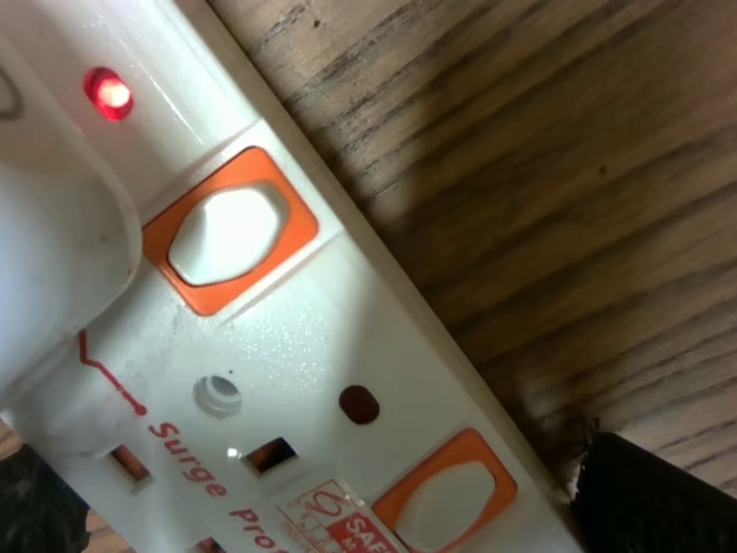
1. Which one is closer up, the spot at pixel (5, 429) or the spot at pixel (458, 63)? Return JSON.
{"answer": "spot at pixel (458, 63)"}
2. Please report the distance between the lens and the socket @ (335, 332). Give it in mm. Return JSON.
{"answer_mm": 73}
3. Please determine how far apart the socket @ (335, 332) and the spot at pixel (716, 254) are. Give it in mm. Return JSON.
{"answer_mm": 68}
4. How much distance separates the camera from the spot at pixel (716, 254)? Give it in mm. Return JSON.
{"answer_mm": 89}
